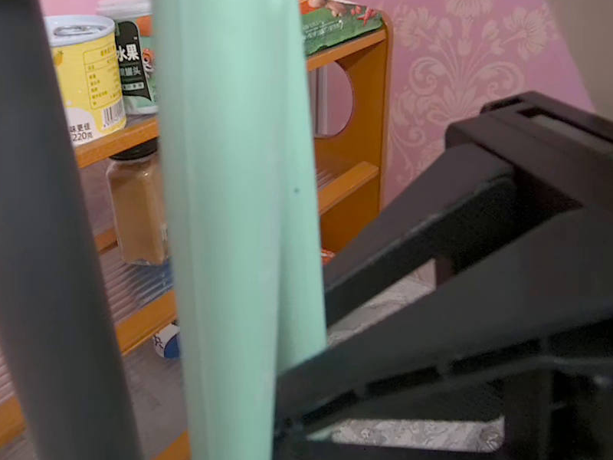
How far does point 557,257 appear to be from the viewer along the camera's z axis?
0.095 m

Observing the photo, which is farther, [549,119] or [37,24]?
[549,119]

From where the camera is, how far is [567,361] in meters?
0.090

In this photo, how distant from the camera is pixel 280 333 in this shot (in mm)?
100

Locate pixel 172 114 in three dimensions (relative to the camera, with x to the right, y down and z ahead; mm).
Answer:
(-17, -13, 62)

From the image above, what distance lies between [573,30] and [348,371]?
0.076 metres

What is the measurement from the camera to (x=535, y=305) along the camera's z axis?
0.295ft

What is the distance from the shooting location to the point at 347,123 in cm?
59.0

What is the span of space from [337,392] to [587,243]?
47 mm

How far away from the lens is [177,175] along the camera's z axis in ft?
0.212

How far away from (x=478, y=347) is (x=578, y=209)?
0.029 m

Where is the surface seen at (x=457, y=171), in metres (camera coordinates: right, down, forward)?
(0.032, -0.013, 0.124)

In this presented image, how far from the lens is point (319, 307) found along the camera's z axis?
0.101 m

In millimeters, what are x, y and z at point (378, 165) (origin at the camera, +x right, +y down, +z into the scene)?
(73, -68, 591)

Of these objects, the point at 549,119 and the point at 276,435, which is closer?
the point at 276,435

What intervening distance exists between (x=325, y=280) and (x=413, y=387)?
0.097ft

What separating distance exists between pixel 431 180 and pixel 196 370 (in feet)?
0.241

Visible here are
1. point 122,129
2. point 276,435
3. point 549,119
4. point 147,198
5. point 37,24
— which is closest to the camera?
point 37,24

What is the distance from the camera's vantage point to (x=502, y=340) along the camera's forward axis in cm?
9.1

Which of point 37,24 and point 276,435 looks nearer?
point 37,24

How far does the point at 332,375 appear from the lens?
9.9 centimetres

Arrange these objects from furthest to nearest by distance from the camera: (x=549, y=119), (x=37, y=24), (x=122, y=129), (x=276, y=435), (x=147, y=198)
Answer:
(x=147, y=198)
(x=122, y=129)
(x=549, y=119)
(x=276, y=435)
(x=37, y=24)

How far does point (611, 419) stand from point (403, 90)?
614mm
